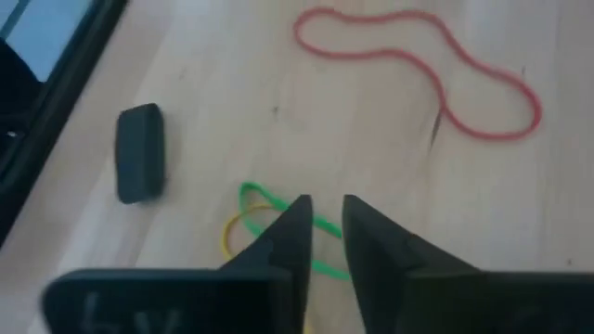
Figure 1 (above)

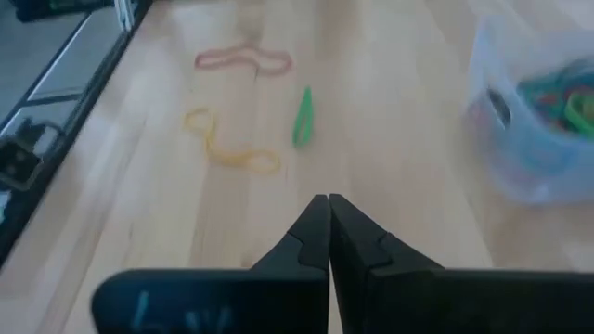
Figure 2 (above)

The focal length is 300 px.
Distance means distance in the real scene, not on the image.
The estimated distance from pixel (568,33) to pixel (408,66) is 7 inches.
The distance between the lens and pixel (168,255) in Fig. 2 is 10 inches.
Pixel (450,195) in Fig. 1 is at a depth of 6 inches.
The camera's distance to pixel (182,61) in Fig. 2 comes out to 17 inches.
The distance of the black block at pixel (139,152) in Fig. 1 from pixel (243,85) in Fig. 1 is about 3 inches.
